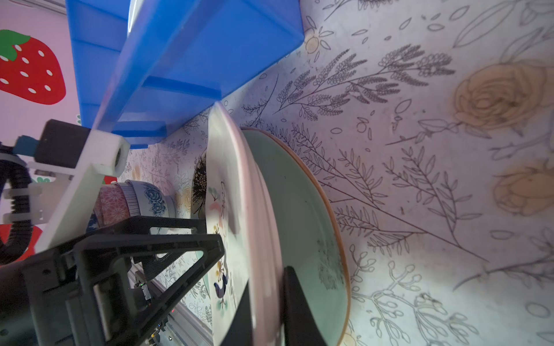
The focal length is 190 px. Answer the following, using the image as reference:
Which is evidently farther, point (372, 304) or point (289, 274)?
point (372, 304)

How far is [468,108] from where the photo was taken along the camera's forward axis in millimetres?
91

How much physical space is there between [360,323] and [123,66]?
0.220 meters

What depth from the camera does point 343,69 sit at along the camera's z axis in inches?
5.04

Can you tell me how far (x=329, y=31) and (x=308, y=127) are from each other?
0.061 m

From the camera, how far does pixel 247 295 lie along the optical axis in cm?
7.4

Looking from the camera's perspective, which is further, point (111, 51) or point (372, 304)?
point (111, 51)

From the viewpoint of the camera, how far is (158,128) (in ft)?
0.885

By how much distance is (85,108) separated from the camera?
30.0 cm

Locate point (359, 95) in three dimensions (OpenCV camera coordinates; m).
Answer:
(0.054, -0.043, 0.123)

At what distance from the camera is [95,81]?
312 mm

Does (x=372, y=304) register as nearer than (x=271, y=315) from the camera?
No

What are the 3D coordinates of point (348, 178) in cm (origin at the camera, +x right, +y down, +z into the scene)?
(5.1, 0.6, 13.2)

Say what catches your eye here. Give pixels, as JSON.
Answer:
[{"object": "pale green plate", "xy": [299, 195]}]

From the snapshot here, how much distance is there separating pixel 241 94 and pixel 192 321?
13.73 inches

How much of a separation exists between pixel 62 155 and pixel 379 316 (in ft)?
0.790

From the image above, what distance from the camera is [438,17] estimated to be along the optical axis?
3.76 inches

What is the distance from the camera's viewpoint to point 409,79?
0.105m
